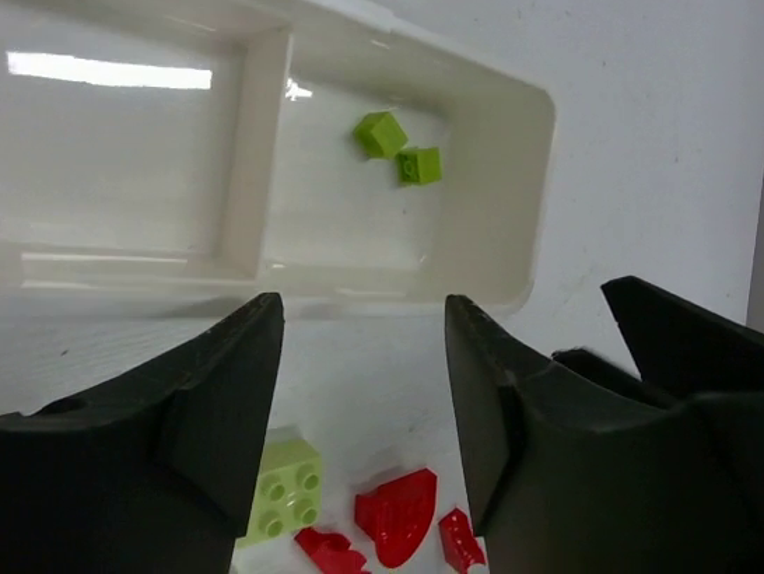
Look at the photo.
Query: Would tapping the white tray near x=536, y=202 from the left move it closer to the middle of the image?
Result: No
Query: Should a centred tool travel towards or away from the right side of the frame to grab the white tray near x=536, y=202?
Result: Towards
